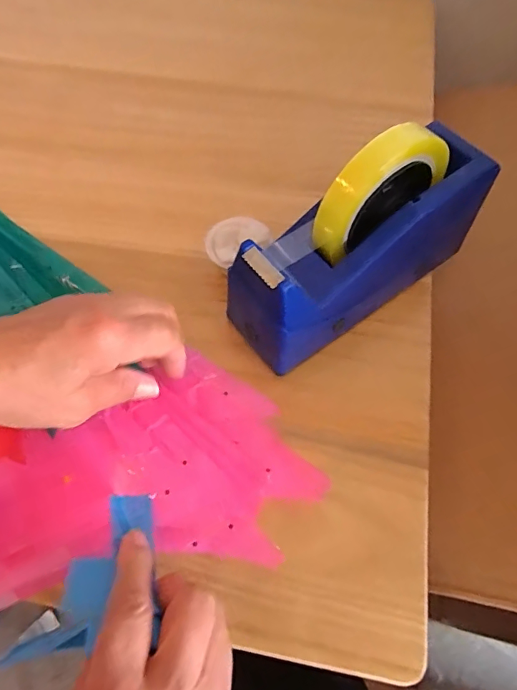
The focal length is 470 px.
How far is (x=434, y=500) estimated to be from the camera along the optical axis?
0.382 m

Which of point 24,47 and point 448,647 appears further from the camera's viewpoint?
point 448,647

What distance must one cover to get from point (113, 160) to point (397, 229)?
0.311 meters

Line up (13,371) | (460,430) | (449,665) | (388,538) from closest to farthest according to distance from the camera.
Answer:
1. (13,371)
2. (388,538)
3. (460,430)
4. (449,665)

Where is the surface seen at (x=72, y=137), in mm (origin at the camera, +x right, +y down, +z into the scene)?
(-196, -219, 487)

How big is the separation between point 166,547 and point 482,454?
27.2cm

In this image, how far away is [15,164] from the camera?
471 millimetres

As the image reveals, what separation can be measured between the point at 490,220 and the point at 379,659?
15.77 inches

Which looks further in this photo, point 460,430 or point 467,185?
point 460,430

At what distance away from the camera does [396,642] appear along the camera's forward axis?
0.897 feet

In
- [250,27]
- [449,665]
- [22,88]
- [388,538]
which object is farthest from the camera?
[449,665]

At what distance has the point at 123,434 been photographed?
0.300 metres

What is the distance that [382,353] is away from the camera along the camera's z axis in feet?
1.202

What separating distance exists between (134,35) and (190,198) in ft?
0.910

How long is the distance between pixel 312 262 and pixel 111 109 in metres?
0.351

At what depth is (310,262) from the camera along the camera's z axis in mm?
297

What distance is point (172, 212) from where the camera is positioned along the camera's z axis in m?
0.440

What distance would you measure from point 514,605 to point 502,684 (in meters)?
0.552

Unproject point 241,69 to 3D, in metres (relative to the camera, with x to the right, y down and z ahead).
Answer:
(-0.019, -0.322, 0.542)

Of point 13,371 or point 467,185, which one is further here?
point 467,185

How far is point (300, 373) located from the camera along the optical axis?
35.3 centimetres

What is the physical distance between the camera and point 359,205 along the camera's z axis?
0.973 ft

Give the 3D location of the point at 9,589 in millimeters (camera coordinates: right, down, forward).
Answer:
(-152, 149, 285)
